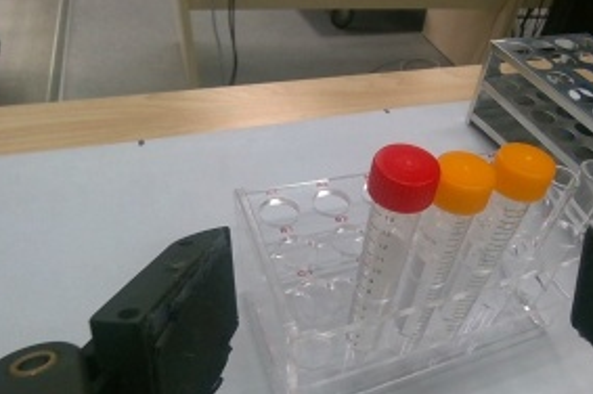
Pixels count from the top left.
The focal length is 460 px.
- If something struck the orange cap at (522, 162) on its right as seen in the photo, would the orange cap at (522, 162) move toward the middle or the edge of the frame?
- The middle.
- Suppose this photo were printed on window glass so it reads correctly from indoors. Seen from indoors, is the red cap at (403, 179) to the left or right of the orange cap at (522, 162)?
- Left.
